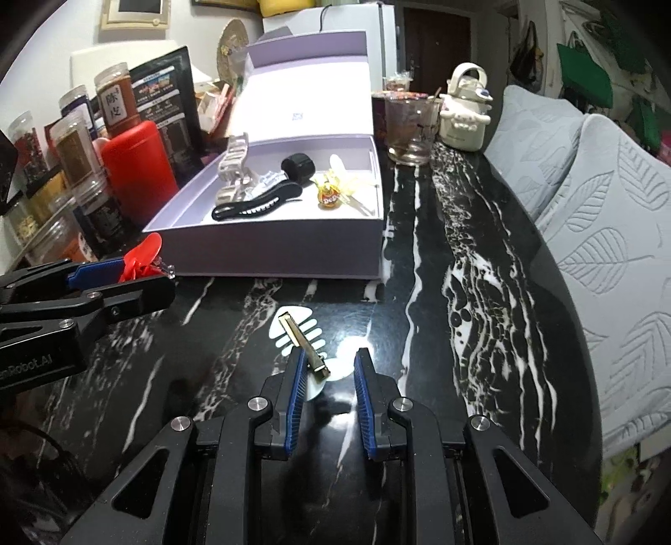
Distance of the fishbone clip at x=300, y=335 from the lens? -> Depth: 13.4 cm.
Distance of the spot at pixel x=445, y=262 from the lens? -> Depth: 22.1 cm.
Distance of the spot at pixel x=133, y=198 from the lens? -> Depth: 28.8 cm.
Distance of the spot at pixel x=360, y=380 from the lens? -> Depth: 9.8 cm.
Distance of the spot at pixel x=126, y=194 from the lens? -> Depth: 27.9 cm.
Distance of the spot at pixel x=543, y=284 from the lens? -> Depth: 19.3 cm.
